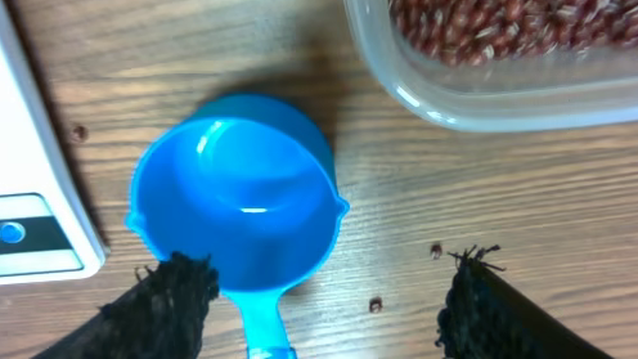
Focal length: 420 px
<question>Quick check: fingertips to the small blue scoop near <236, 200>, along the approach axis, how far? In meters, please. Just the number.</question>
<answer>0.110</answer>
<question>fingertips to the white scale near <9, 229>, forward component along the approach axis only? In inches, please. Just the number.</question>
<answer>3.9</answer>
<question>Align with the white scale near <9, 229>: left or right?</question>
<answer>left</answer>
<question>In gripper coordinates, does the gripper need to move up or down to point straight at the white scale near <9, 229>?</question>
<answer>down</answer>
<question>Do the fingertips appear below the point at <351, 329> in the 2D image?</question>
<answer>no</answer>
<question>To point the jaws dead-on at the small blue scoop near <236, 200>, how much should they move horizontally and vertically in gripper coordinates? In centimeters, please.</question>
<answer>5.2 to the left, 5.5 down</answer>
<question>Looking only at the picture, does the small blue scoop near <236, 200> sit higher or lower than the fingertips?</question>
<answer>higher</answer>
